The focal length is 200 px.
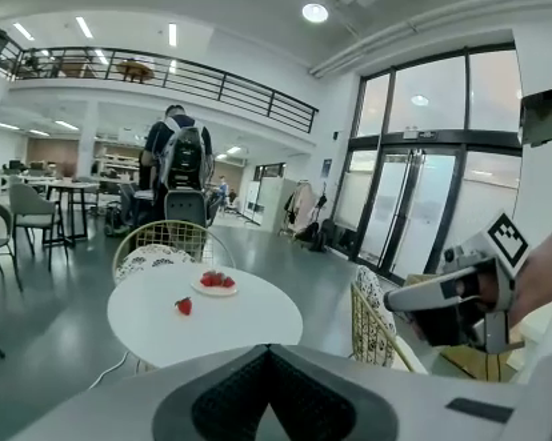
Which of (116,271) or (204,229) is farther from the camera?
(204,229)

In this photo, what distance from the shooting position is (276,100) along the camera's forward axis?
16.595 ft

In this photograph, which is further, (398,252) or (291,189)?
(291,189)

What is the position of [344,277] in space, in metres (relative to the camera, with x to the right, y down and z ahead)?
(1.162, 0.943, 3.203)

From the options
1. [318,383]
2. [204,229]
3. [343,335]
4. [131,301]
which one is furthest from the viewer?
[343,335]

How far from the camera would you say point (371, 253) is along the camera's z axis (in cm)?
398.4

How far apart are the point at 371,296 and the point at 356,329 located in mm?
198

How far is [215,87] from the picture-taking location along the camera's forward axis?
4.348 meters

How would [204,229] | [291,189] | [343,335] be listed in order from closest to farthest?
[204,229] → [343,335] → [291,189]

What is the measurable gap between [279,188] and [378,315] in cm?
510.1

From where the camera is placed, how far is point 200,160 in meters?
1.464

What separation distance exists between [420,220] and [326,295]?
232.2cm

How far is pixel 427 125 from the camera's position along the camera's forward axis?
3199 mm

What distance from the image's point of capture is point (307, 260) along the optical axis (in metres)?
3.690

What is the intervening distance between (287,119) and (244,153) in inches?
67.39

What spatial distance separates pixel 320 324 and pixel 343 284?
1.313 metres

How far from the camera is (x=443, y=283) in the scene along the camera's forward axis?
170 mm

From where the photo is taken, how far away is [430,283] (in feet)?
0.585

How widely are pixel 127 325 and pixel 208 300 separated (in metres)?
0.214

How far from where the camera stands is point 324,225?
184.65 inches

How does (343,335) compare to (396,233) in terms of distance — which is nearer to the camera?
(343,335)

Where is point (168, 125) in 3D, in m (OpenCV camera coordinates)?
(-0.769, -0.712, 1.320)

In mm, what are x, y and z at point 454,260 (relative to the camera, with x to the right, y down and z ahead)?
(237, 46, 216)
